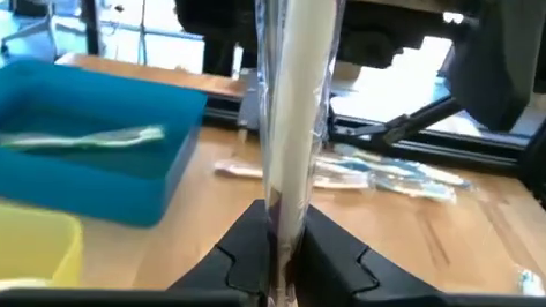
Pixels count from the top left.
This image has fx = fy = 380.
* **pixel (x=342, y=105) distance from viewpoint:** 62.7 cm
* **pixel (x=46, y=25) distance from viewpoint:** 265.0 cm
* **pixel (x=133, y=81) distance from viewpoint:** 46.7 cm
